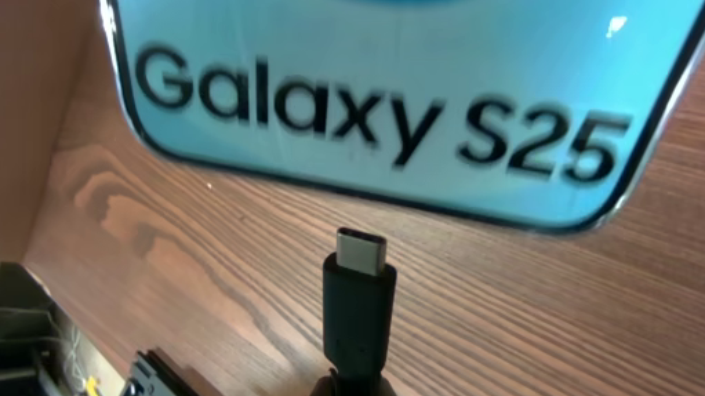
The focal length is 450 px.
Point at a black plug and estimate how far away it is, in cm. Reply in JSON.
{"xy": [360, 275], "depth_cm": 8.2}
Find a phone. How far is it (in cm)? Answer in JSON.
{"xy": [458, 101], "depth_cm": 5.4}
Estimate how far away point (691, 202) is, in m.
0.254
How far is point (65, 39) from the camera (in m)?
0.649
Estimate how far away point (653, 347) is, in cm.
25.5
